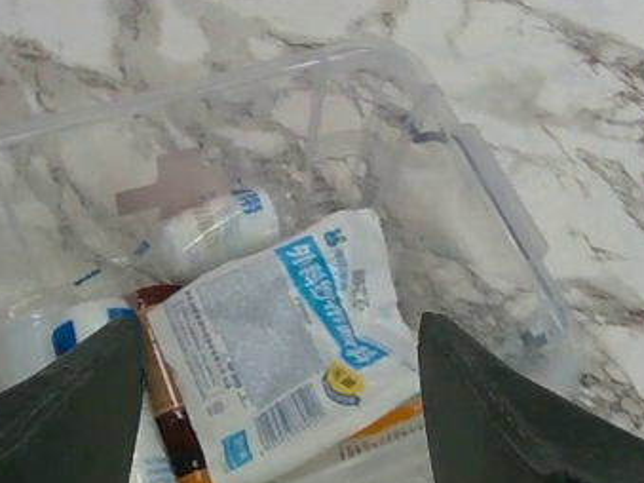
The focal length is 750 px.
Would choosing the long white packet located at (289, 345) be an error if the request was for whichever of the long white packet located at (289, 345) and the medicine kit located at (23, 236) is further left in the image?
Yes.
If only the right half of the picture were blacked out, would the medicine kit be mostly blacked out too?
No.
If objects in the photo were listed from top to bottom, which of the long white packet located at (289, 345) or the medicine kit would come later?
The long white packet.
